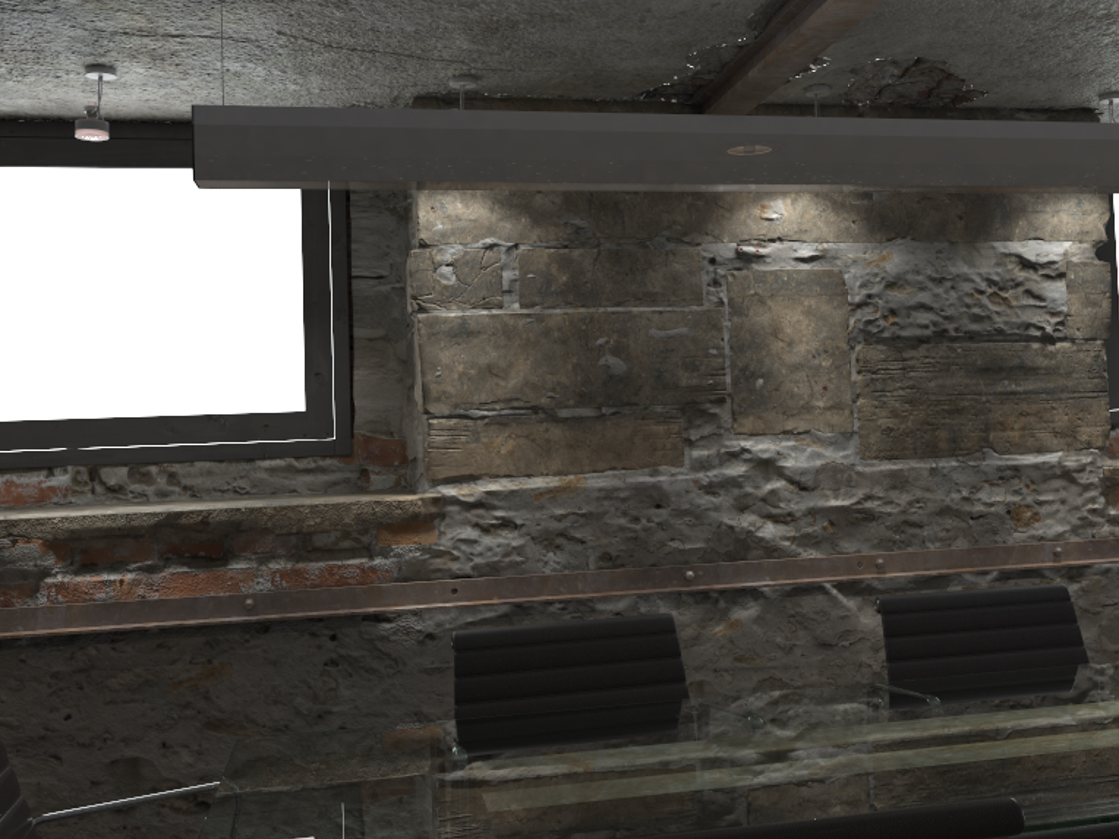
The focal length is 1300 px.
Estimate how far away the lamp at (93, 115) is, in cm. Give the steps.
Endpoints: (99, 62), (91, 142)
Physical size ≈ 19.6 cm
Apparent size = √((99 - 91)² + (142 - 62)²) = 80 px
Depth = focal length × physical size / apparent size = 1300 × 19.6 / 80 = 318.5 cm
